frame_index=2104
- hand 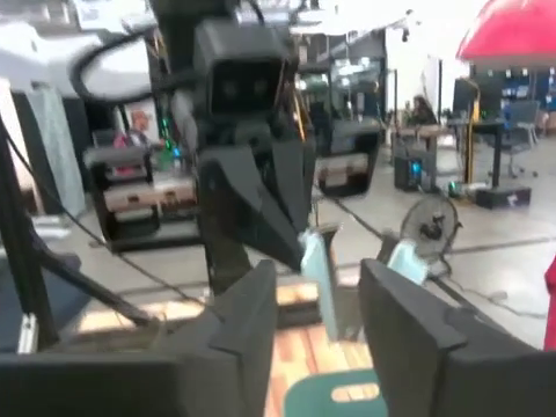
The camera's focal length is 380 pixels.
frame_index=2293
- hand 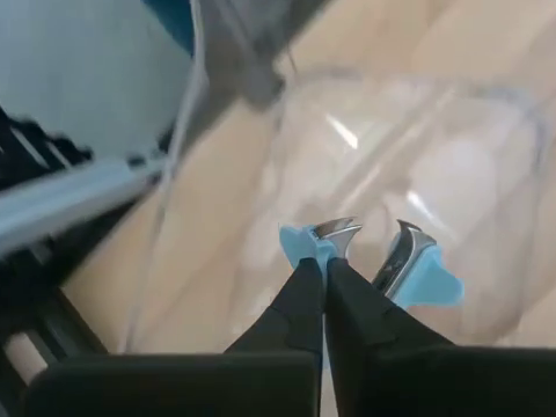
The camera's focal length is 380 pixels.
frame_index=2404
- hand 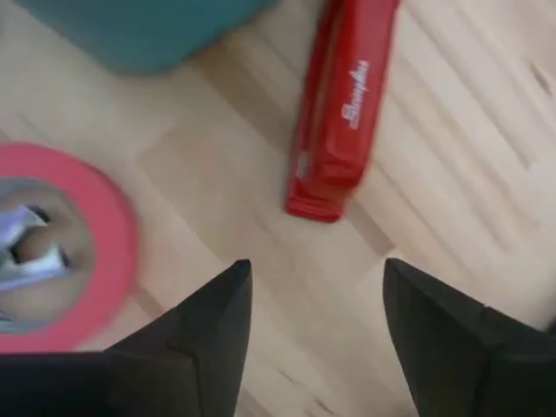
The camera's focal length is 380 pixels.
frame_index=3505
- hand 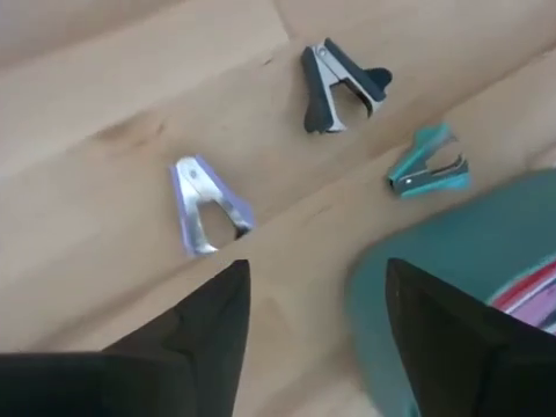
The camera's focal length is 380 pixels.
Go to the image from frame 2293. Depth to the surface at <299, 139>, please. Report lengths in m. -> 0.21
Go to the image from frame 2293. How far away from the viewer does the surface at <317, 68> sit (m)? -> 0.21
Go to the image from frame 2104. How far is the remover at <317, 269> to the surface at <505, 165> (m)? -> 5.50
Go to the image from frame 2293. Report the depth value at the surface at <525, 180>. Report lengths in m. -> 0.18
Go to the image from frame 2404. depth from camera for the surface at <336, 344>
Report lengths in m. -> 0.24
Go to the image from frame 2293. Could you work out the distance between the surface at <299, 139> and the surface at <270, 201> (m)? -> 0.04
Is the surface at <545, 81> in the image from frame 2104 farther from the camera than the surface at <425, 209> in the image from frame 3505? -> Yes
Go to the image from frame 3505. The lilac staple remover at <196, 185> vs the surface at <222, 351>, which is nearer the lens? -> surface at <222, 351>
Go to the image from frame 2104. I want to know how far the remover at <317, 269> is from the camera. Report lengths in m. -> 0.16
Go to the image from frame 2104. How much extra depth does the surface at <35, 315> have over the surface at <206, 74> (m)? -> 0.47
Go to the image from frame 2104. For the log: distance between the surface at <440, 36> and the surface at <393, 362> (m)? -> 6.09
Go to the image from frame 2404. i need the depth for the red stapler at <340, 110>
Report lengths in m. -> 0.18
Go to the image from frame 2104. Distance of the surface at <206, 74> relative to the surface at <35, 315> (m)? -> 0.67
